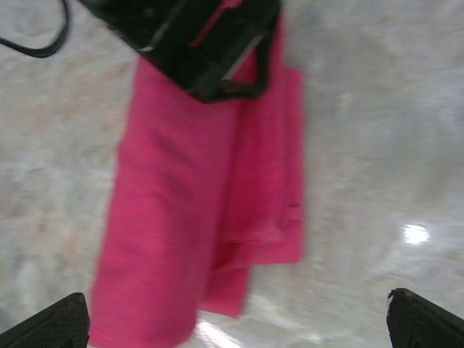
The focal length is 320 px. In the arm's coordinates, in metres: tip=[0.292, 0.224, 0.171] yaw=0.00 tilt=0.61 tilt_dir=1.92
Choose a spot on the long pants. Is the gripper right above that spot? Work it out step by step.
Long pants: pixel (180, 224)
Spot straight below the gripper: (281, 261)
Offset right in the image: about -0.052 m
Offset up in the image: about 0.027 m
Image right, in the arm's axes = (cos(yaw), sin(yaw)) = (cos(0.00), sin(0.00)) = (1.000, 0.000)
Image up, in the arm's axes = (-sin(yaw), cos(yaw)) = (0.000, 1.000)
Move = offset right * image right + offset up * image up = -0.052 * (1.000, 0.000) + 0.027 * (0.000, 1.000) = (-0.052, 0.027) m
Target = tip + move = (0.292, 0.224) + (-0.052, 0.027) = (0.240, 0.251) m
Length of the move = sqrt((-0.052)^2 + 0.027^2) = 0.059 m
Lined up (within 0.02 m)? 0.059 >= 0.02, so no
